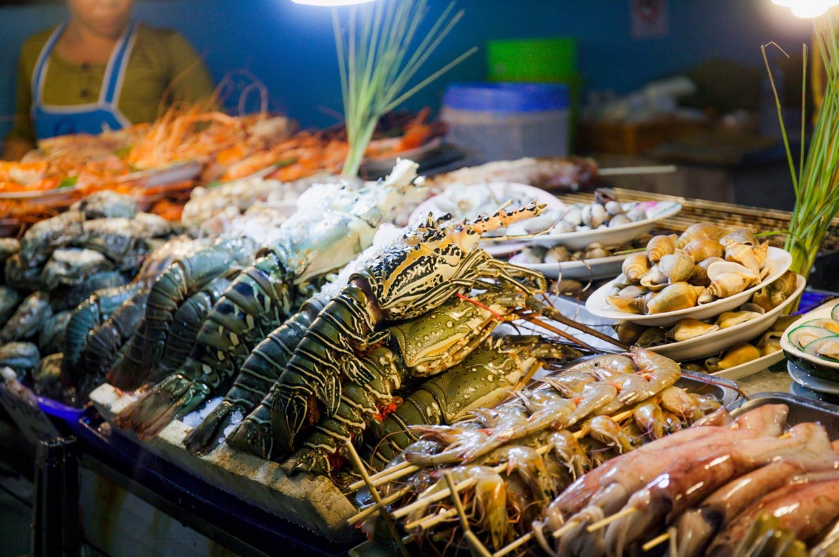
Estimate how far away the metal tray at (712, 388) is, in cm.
188.3
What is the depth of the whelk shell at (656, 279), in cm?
222.5
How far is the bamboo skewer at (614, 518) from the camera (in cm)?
130.2
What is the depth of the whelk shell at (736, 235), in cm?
233.4
